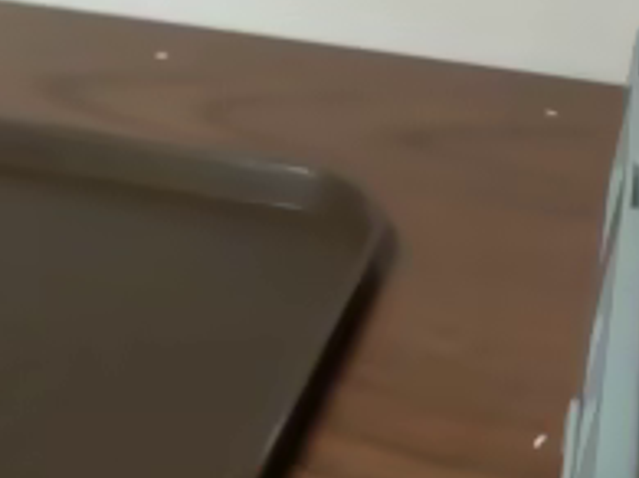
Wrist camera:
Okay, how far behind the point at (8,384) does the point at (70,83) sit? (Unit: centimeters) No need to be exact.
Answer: roughly 21 cm
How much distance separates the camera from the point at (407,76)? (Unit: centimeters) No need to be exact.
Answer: roughly 61 cm
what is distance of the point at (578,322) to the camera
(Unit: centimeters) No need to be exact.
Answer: roughly 41 cm
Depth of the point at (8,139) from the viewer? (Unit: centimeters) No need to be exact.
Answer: roughly 53 cm
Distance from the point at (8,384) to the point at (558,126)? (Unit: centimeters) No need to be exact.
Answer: roughly 31 cm
